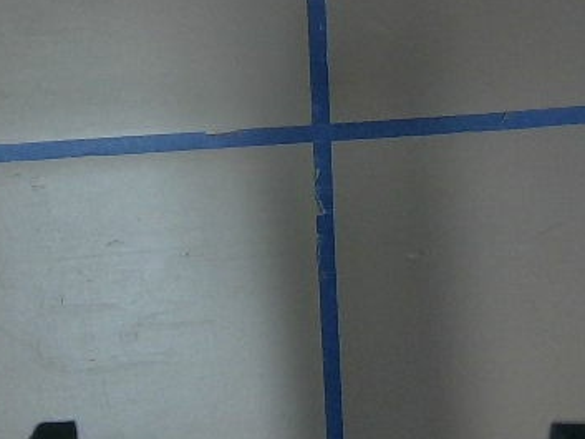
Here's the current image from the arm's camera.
The depth of pixel (279, 72) is 41.5 cm.
In this image, the depth of pixel (368, 192) is roughly 43.5 cm.
The estimated depth of pixel (232, 229) from the camera is 43.5 cm.
Seen from the camera, pixel (229, 95) lies at a depth of 41.6 cm.
In this image, the depth of pixel (463, 345) is roughly 46.1 cm.
In this image, the depth of pixel (106, 143) is roughly 41.8 cm.
